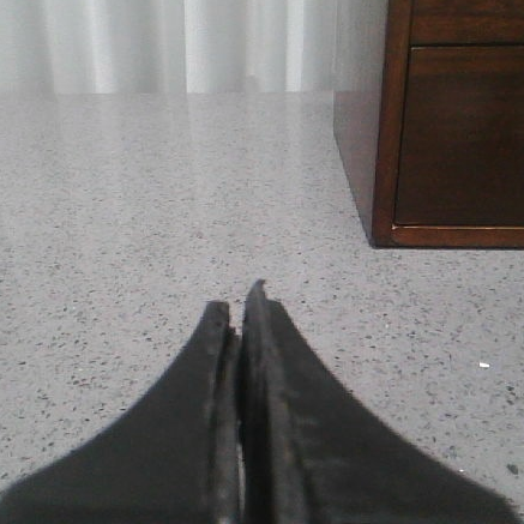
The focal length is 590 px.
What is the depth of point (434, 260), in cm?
33.1
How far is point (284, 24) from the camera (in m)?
0.72
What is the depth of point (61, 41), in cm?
73.7
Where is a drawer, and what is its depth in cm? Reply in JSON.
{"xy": [516, 139], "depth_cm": 31.5}
